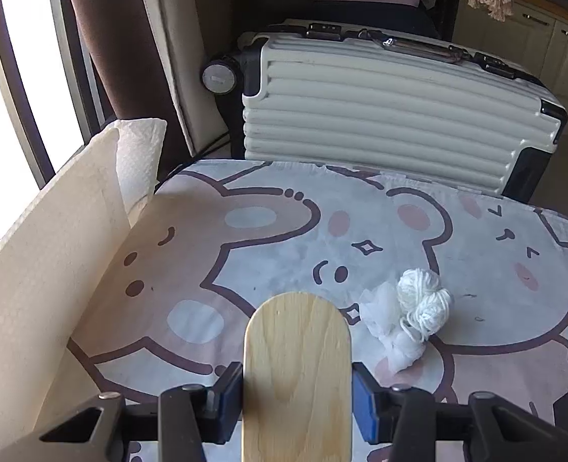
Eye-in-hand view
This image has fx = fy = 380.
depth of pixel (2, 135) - 37 cm
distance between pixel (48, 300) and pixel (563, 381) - 56 cm
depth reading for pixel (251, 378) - 13 cm
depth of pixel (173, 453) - 6 cm
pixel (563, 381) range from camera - 31 cm
